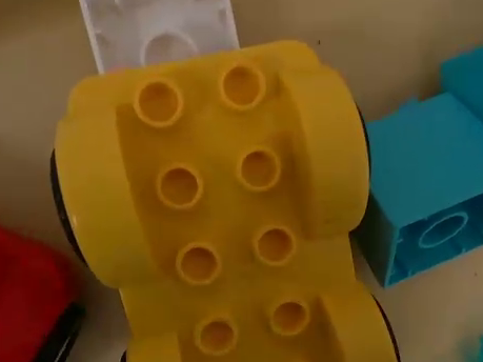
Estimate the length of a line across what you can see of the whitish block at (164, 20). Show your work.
Real size: about 3.3 cm
Edges: (88, 33), (231, 9)
Apparent size = sqrt((231 - 88)^2 + (33 - 9)^2) = 145 px
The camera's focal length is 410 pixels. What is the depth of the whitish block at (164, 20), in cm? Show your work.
Distance = focal length * real size / apparent size = 410 * 3.3 / 145 = 9.3 cm
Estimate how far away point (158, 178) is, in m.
0.080
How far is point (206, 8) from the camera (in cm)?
9.3
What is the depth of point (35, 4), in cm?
9.5
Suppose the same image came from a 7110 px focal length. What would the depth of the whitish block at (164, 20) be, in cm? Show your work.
Distance = focal length * real size / apparent size = 7110 * 3.3 / 145 = 161.8 cm
